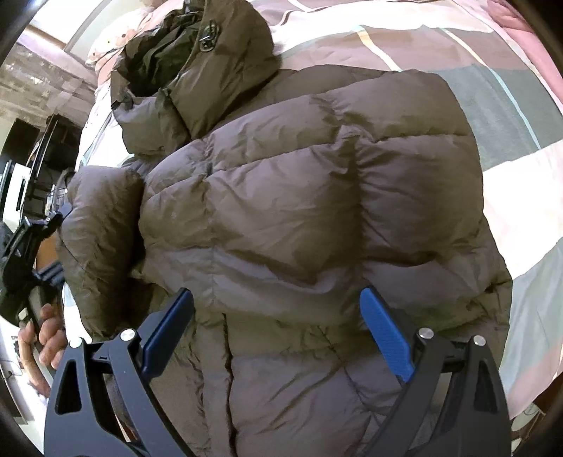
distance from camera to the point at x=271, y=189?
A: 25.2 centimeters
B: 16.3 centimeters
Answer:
B
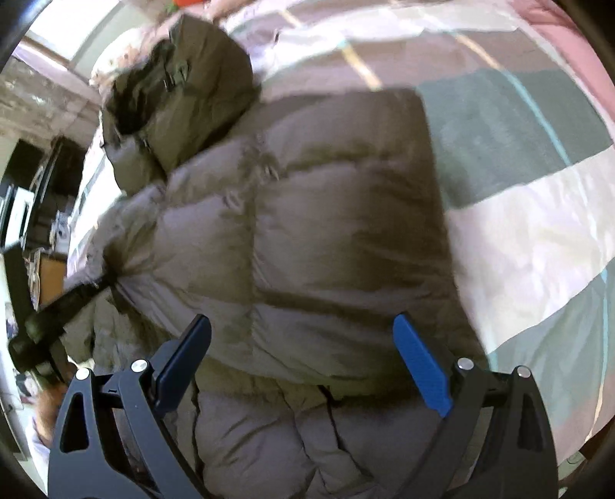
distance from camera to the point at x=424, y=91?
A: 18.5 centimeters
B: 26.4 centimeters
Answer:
A
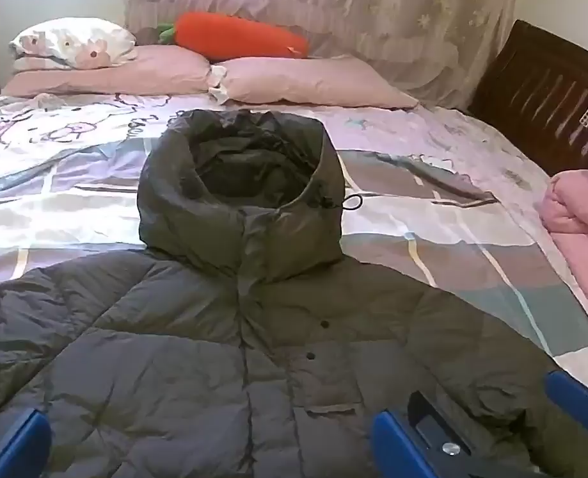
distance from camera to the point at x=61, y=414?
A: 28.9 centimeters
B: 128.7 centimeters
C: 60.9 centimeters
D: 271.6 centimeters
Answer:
A
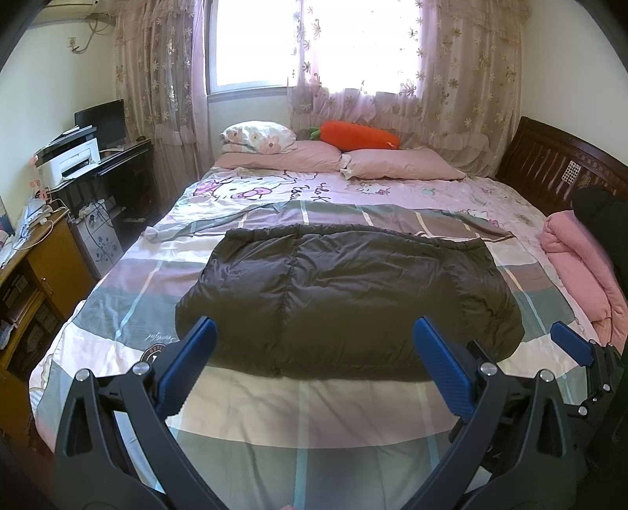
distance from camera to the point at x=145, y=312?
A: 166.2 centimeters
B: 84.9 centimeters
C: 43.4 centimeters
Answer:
C
